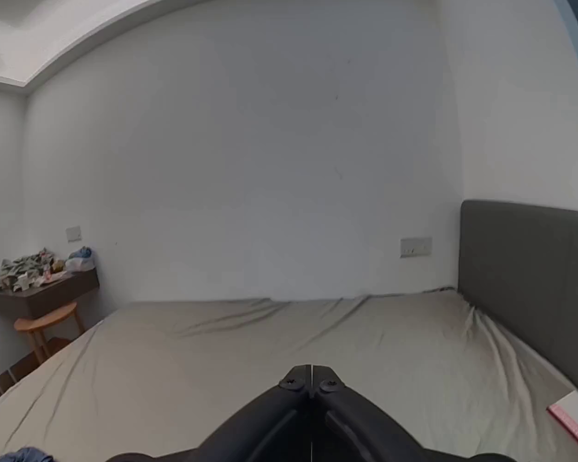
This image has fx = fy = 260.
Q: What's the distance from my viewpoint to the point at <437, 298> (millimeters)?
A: Roughly 1179 mm from the viewpoint.
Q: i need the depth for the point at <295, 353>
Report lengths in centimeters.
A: 88.1 cm, roughly.
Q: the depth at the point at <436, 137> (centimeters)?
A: The depth is 116.0 cm.
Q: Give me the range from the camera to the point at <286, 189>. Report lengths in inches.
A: Around 52.0 in.
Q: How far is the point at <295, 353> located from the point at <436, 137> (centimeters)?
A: Around 122.5 cm.
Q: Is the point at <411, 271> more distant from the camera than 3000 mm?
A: no
